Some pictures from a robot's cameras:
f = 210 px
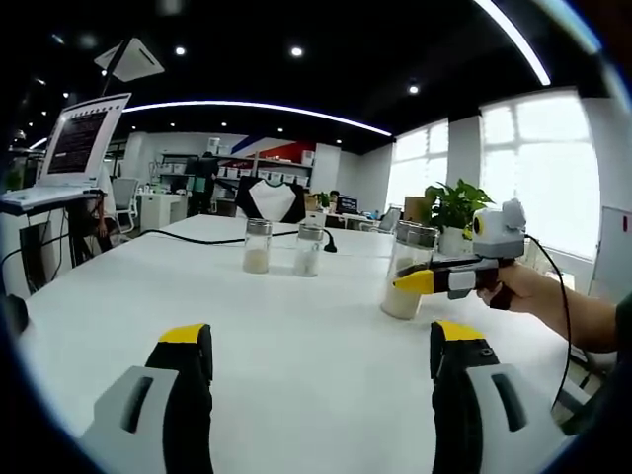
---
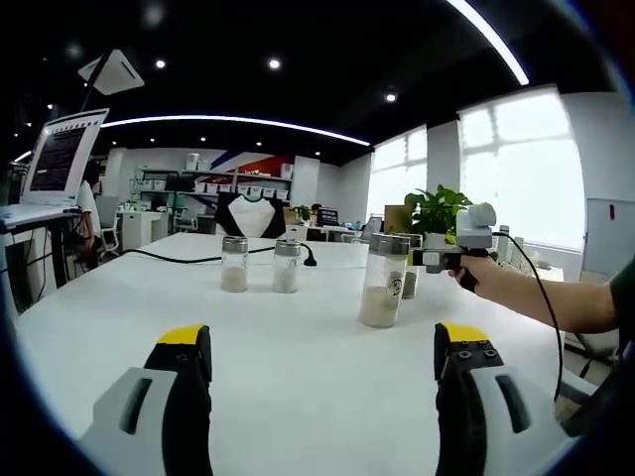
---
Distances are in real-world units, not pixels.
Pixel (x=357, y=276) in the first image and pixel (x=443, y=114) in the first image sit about 11.8 feet from each other.
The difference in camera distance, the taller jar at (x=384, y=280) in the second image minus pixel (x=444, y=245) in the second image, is -1.9 feet.
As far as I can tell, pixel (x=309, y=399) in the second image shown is 0.4 feet from the camera.
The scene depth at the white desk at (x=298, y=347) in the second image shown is 0.6 feet.
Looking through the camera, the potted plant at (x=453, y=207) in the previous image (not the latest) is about 2.5 feet away.
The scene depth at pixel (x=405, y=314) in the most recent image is 1.0 feet.
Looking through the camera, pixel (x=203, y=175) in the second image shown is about 14.9 feet away.
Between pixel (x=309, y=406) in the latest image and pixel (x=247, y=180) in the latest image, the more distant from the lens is pixel (x=247, y=180) in the latest image.
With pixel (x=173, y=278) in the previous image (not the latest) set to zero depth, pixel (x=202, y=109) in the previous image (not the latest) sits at 10.9 feet.
